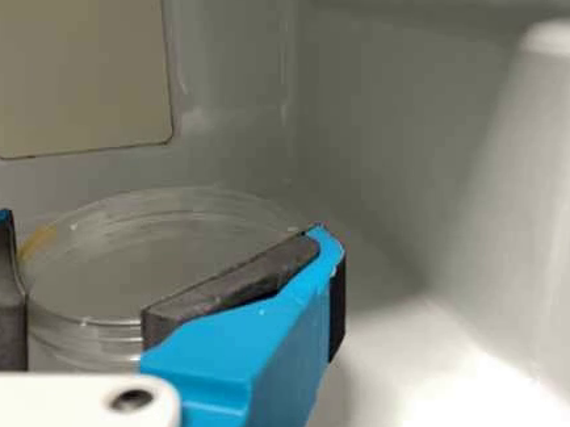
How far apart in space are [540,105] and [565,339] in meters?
0.081

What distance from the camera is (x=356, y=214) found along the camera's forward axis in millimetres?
342

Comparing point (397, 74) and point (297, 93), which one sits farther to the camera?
point (297, 93)

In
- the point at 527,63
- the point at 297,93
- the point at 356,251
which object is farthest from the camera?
the point at 297,93

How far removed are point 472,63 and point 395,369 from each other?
12.5 cm

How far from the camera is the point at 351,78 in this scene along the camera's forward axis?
1.050 feet

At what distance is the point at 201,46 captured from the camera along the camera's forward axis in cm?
35.9

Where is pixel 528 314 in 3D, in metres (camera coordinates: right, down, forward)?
(0.090, 0.037, 0.216)

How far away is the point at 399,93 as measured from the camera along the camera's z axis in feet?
0.912

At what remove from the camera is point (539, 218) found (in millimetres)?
201

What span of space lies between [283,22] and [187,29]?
6.1 cm

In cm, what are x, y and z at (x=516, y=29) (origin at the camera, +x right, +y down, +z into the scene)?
(8.0, -6.3, 19.7)

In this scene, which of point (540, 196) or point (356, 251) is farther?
point (356, 251)

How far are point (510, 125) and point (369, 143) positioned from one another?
0.113 m

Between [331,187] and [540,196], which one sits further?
[331,187]

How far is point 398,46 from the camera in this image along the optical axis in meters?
0.272

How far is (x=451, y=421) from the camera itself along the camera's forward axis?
0.693ft

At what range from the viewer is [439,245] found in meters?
0.267

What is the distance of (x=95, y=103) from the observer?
348mm

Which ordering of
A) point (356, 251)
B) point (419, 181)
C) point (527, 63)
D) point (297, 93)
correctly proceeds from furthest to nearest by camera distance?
point (297, 93), point (356, 251), point (419, 181), point (527, 63)

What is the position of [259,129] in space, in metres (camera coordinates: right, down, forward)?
(-0.017, -0.056, 0.396)

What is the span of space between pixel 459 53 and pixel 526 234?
7.7 centimetres
